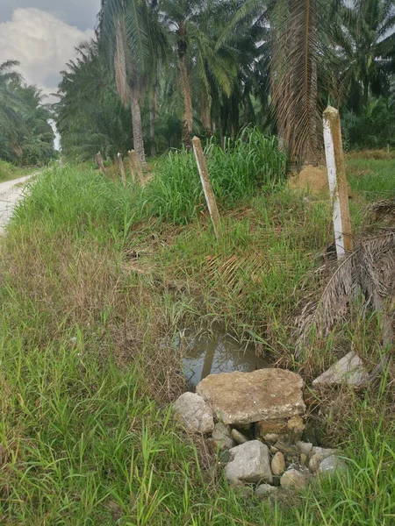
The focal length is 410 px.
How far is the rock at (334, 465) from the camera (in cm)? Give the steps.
Opposite edges: (318, 466), (346, 466)
Actual span ~ 12.8 cm
Span in the image = 346 - 318 = 28 px
Distance from the camera = focal length * actual span / span in the image = 410 * 12.8 / 28 = 187.4 cm
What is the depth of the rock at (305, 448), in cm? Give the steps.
Opposite edges: (296, 444), (312, 449)
Actual span ~ 9.1 cm
Span in the image = sqrt((312 - 296)**2 + (449 - 444)**2) = 17 px
Distance from the camera = focal length * actual span / span in the image = 410 * 9.1 / 17 = 219.5 cm
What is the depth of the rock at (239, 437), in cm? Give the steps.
Opposite edges: (231, 430), (246, 441)
Actual span ~ 10.9 cm
Span in the image = sqrt((246 - 231)**2 + (441 - 430)**2) = 19 px
Distance from the camera = focal length * actual span / span in the image = 410 * 10.9 / 19 = 235.2 cm
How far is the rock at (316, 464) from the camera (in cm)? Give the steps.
Opposite edges: (321, 453), (312, 472)
Actual span ~ 10.4 cm
Span in the image = sqrt((321 - 312)**2 + (472 - 453)**2) = 21 px
Distance from the camera = focal length * actual span / span in the image = 410 * 10.4 / 21 = 203.0 cm
